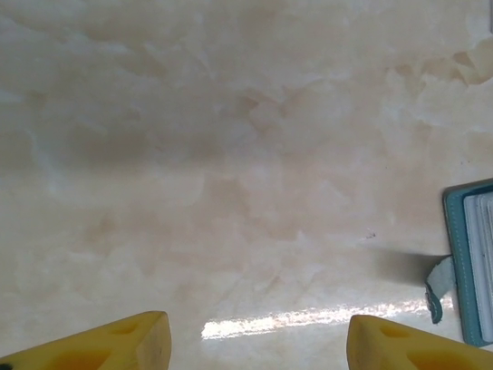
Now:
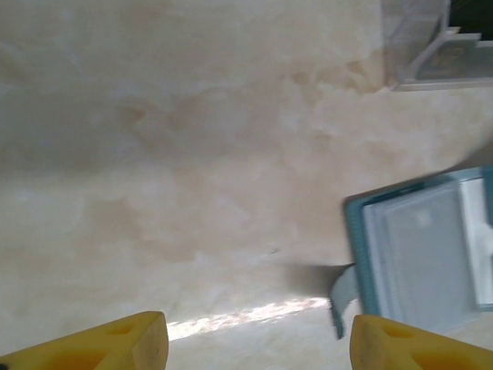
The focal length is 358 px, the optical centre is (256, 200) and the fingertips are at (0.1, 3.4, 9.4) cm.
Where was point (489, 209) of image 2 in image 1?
out of view
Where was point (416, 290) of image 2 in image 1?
out of view
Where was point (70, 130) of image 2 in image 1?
[196, 117]
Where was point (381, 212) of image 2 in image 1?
[484, 204]
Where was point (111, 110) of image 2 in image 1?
[231, 100]
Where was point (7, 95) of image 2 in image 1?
[148, 88]
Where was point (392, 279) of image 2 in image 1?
[492, 273]
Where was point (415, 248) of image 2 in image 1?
out of view
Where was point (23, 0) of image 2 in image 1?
[165, 7]
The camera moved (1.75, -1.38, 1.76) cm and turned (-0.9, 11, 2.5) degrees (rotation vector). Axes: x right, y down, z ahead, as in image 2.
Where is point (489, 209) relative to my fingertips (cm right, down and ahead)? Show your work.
In image 1: out of view, so can't triangulate
Depth ≈ 23.2 cm
Right of the camera ≈ 15.3 cm
Down from the camera ≈ 0.5 cm
Offset = (right, down, depth) − fingertips = (15.3, 0.5, 23.2) − (0.1, 3.4, 9.4) = (15.2, -2.9, 13.8) cm
Would closing now pinch that exact spot? no
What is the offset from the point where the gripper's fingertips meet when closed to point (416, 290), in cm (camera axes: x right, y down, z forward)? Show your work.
In image 1: out of view, so can't triangulate
Depth ≈ 22.8 cm
Right of the camera = (x − centre x) × depth / focal length = (416 − 256) × 22.8 / 358 = 10.2 cm
Down from the camera = (y − centre y) × depth / focal length = (290 − 200) × 22.8 / 358 = 5.7 cm
Offset = (right, down, depth) − fingertips = (10.2, 5.7, 22.8) − (0.1, 3.4, 9.4) = (10.1, 2.3, 13.4) cm
Would closing now pinch that exact spot? no
